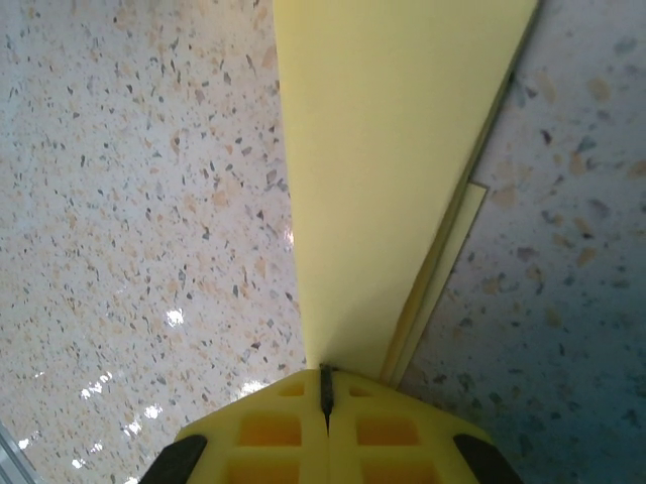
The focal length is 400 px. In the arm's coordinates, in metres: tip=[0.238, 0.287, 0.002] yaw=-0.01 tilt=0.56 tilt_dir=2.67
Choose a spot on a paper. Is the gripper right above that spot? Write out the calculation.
Paper: pixel (384, 151)
Going straight down, the gripper lands at: (332, 390)
Gap right in the picture ≈ 0.013 m
Gap up in the picture ≈ 0.055 m
Picture right, in the arm's axes = (cos(yaw), sin(yaw)) = (cos(-0.01), sin(-0.01)) = (1.000, -0.010)
Picture up, in the arm's axes = (-sin(yaw), cos(yaw)) = (0.010, 1.000)
Move = gap right × picture right + gap up × picture up = 0.013 × (1.000, -0.010) + 0.055 × (0.010, 1.000) = (0.014, 0.055) m
Target = tip + move = (0.238, 0.287) + (0.014, 0.055) = (0.252, 0.342) m
Distance to move = √(0.014² + 0.055²) = 0.057 m
Lined up (within 0.02 m)? 0.057 ≥ 0.02, so no
